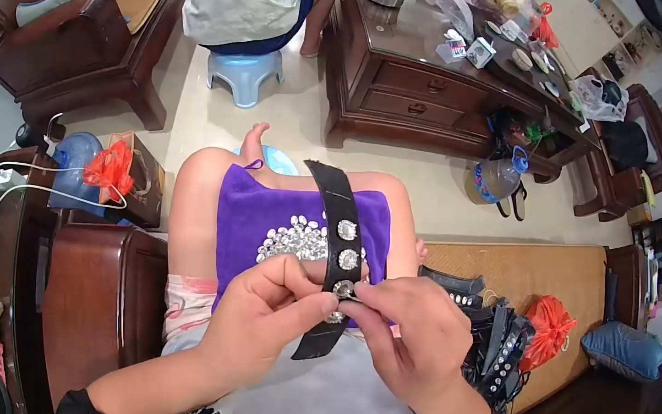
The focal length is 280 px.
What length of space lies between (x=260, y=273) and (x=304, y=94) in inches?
48.84

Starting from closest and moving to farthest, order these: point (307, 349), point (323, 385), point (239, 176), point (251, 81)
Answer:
point (307, 349) → point (323, 385) → point (239, 176) → point (251, 81)

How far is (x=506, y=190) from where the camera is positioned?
1.06 meters

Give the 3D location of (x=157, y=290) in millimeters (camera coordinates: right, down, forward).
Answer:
(-273, 129, 370)

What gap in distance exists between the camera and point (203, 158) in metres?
0.42

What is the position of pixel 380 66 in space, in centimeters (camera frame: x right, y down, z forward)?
(15.4, -40.6, 73.9)

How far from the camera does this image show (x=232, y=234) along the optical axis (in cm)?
37.7

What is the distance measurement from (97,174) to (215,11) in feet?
1.97

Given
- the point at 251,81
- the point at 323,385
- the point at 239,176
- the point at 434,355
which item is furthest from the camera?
the point at 251,81

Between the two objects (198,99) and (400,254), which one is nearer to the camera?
(400,254)

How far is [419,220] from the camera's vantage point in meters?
1.23

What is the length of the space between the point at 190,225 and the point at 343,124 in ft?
2.43

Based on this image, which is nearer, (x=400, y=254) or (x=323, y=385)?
(x=323, y=385)

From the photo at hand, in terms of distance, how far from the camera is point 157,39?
0.81 meters

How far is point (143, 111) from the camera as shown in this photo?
83.7 cm

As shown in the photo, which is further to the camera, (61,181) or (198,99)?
(198,99)

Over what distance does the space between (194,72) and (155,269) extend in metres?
1.10

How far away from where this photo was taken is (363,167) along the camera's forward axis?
1.13 m

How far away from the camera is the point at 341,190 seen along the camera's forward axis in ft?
0.72

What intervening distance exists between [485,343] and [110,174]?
103.8 cm

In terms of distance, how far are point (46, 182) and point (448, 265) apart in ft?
3.11

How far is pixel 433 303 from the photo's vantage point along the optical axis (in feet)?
0.53

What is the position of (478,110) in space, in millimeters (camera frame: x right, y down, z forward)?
(595, -387, 964)
